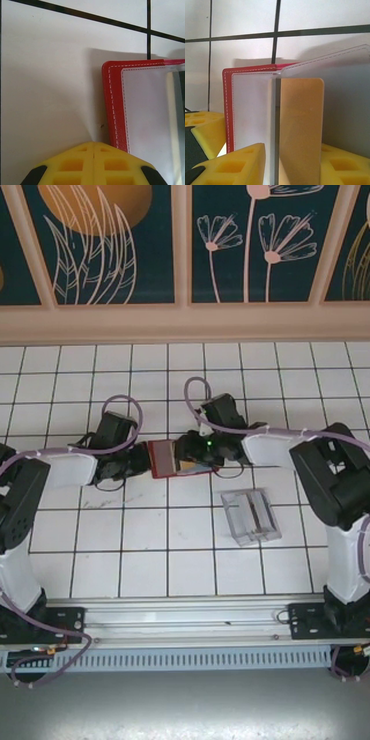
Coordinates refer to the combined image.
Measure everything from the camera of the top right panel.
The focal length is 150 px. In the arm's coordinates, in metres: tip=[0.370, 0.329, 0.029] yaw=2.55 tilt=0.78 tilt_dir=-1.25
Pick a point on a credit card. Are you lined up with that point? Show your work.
Credit card: at (300, 127)
Spot straight below the gripper: (287, 150)
Offset right in the picture ≈ 0.017 m
Offset up in the picture ≈ 0.019 m
Picture right, in the arm's axes = (cos(yaw), sin(yaw)) = (cos(2.55), sin(2.55)) = (-0.830, 0.558)
Picture up, in the arm's axes = (-sin(yaw), cos(yaw)) = (-0.558, -0.830)
Move = offset right × picture right + offset up × picture up = 0.017 × (-0.830, 0.558) + 0.019 × (-0.558, -0.830) = (-0.025, -0.006) m
Goal = tip + move = (0.370, 0.329) + (-0.025, -0.006) = (0.345, 0.323) m
Length of the move = √((-0.025)² + (-0.006)²) = 0.026 m
Lined up (within 0.02 m)? 0.026 ≥ 0.02, so no
